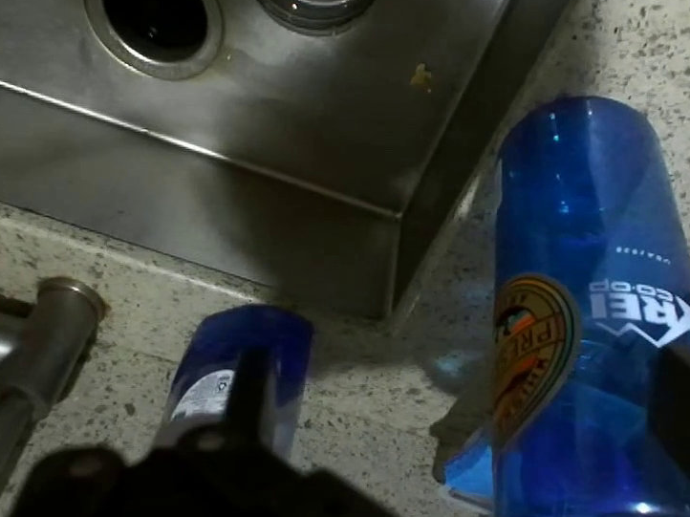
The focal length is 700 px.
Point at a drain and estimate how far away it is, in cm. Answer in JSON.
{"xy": [152, 3], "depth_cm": 56.4}
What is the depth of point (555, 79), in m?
0.388
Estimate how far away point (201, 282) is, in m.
0.561
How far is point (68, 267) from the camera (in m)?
0.570
